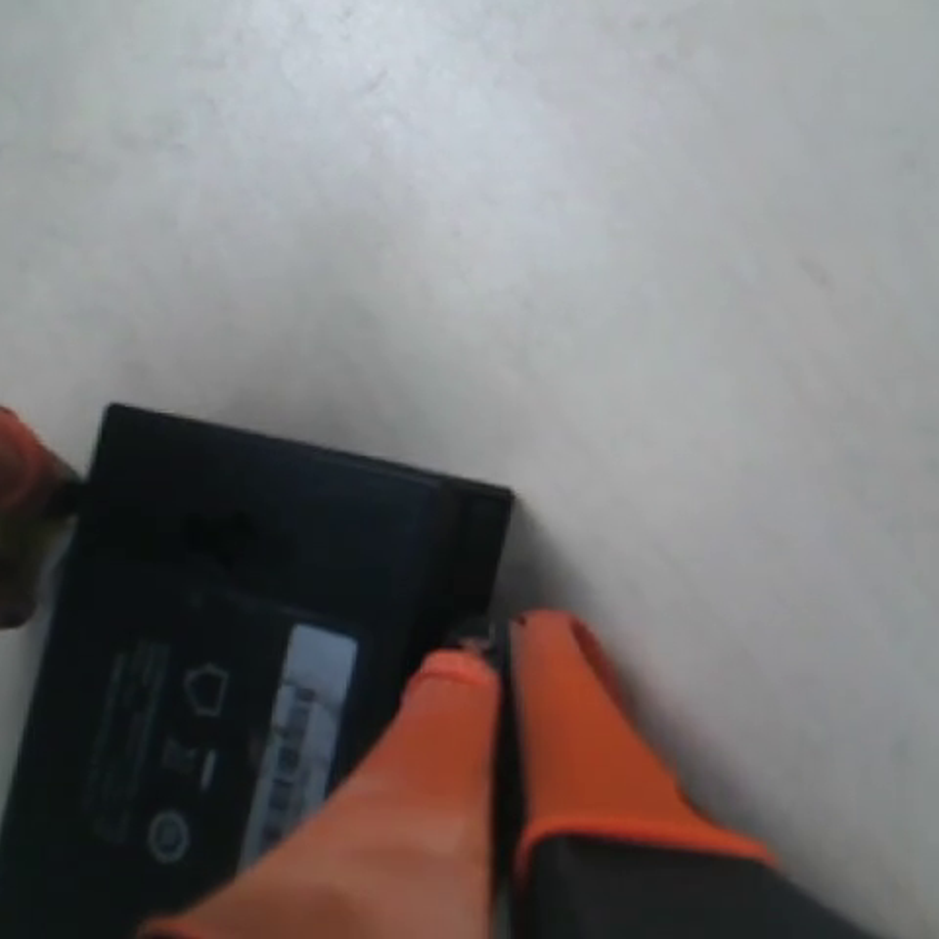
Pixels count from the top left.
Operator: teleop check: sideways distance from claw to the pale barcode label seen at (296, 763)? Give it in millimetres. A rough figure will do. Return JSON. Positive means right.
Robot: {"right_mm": -23}
